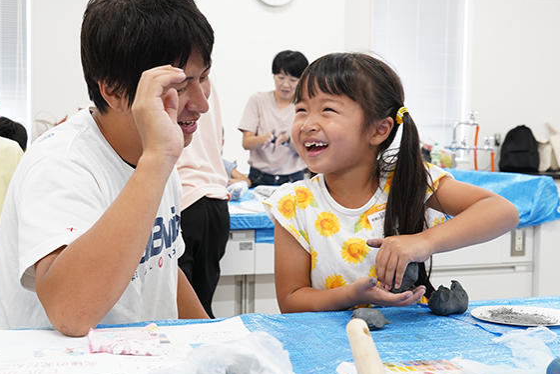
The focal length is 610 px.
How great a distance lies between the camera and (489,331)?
0.93 meters

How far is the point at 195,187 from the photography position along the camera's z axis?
203 cm

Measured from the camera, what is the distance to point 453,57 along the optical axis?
506 cm

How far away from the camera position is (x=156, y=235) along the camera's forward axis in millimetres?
1090

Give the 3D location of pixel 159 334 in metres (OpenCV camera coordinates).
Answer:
(-0.16, 0.20, 0.81)

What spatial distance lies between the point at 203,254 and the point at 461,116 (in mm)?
3602

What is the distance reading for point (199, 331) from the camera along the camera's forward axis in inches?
33.2

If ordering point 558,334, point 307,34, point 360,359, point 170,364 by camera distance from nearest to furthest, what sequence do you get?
point 360,359
point 170,364
point 558,334
point 307,34

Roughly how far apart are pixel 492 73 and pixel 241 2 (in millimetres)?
2342

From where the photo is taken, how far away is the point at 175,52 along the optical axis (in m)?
0.94

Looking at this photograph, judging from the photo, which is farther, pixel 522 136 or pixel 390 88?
pixel 522 136

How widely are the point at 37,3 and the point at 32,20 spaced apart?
0.40 feet

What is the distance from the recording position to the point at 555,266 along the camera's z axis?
8.89 ft

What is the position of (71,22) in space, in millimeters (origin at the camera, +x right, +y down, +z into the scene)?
(-1463, -1151, 4263)

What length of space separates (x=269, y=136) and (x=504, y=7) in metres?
2.93

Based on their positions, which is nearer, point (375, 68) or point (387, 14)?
point (375, 68)

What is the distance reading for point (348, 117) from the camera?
1.30 m

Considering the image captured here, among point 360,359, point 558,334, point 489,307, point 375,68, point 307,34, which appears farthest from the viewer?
point 307,34

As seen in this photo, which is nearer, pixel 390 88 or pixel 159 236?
pixel 159 236

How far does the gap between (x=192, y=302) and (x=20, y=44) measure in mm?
3613

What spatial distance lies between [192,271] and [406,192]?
1.04m

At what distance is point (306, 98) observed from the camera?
52.1 inches

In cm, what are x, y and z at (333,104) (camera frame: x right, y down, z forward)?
(12, -18, 130)
